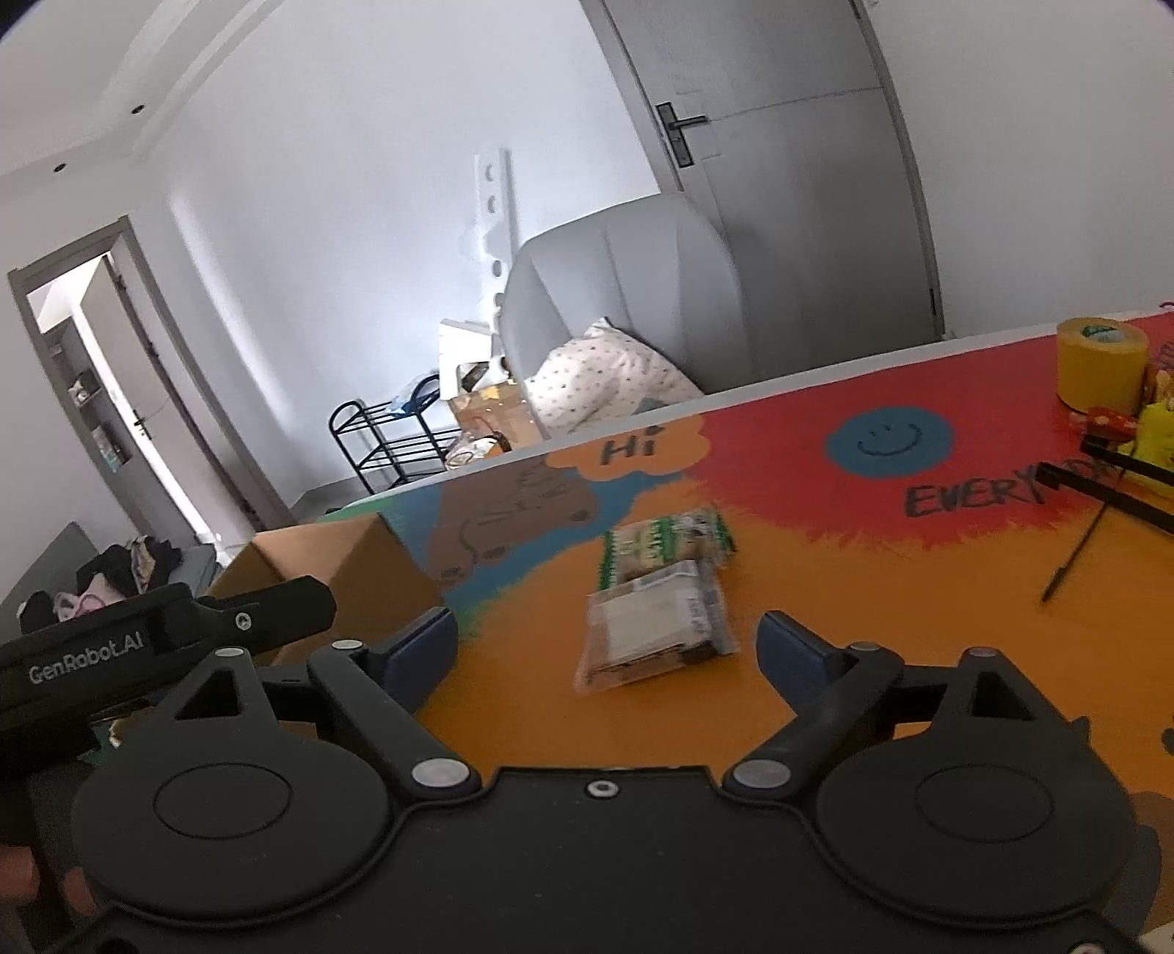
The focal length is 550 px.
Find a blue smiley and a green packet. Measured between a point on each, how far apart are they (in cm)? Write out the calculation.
Blue smiley: at (886, 442), depth: about 35.4 cm
Green packet: at (642, 548), depth: about 33.2 cm
Difference in the image plane: about 19.1 cm
Depth difference = 35.4 - 33.2 = 2.2 cm
Total distance = sqrt(difference in the image plane^2 + depth difference^2) = sqrt(19.1^2 + 2.2^2) = 19.2 cm
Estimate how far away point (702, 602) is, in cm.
27.1
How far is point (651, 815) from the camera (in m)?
0.05
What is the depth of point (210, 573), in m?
1.44
